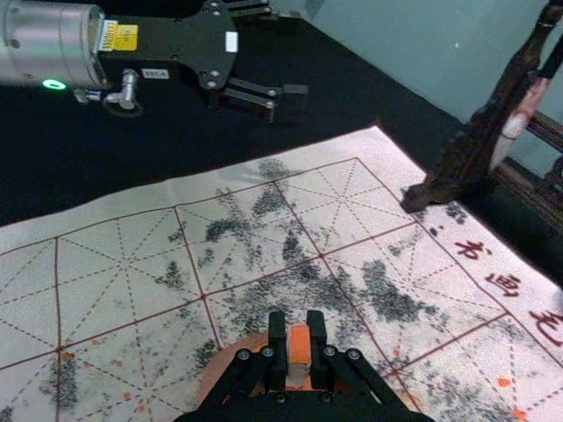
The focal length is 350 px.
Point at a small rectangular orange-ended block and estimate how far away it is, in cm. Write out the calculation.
Pixel: (299, 344)
Endpoints: (298, 324), (299, 365)
Size in pixels = sqrt((299 - 298)^2 + (365 - 324)^2) = 41 px
Actual size ≈ 1.7 cm
Depth = focal length * actual size / size in pixels = 350 * 1.7 / 41 = 14.5 cm
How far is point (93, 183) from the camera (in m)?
0.334
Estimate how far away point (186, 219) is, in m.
0.307
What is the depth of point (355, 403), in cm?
10.5
